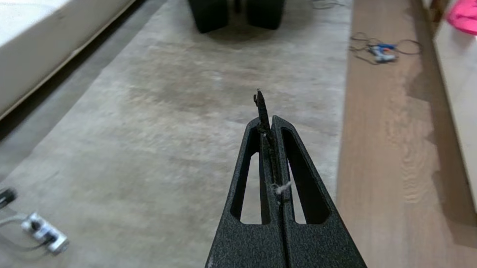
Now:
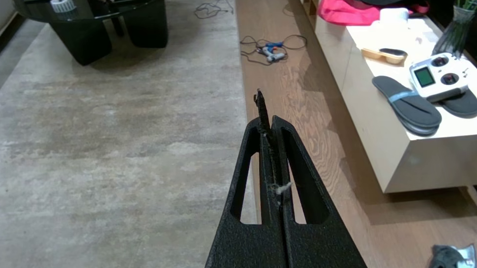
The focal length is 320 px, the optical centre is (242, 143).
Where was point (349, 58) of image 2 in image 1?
[472, 69]
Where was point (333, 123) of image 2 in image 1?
[433, 134]
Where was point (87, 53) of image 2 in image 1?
[206, 22]
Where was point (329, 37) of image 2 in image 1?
[451, 46]
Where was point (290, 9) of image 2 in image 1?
[410, 13]
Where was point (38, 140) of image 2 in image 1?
[153, 89]
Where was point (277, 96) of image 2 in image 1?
[378, 96]
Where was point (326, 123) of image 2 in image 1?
[425, 133]
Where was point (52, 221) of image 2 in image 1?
[154, 157]
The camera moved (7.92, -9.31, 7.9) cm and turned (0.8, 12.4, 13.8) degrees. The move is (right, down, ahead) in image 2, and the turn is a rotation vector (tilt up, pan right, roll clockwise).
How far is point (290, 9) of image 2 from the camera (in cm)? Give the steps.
In image 1: (410, 13)
Lens distortion: small
Without the rotation = (410, 13) rotated by (-0.8, -12.4, -13.8) degrees = (298, 2)
Shift in x = 298 - 290 = 8 px, too small to triangulate
Depth by eye: about 233.4 cm
